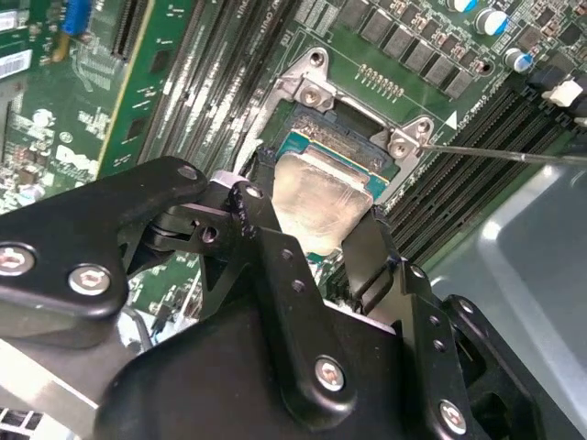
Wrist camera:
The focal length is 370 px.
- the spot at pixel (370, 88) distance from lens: 152 mm.
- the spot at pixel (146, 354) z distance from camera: 60 mm.
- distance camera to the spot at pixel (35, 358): 54 mm.
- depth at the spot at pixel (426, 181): 174 mm.
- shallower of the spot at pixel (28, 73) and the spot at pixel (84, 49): The spot at pixel (28, 73).
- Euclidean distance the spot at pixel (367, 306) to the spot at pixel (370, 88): 89 mm.
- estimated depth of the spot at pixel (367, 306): 123 mm.
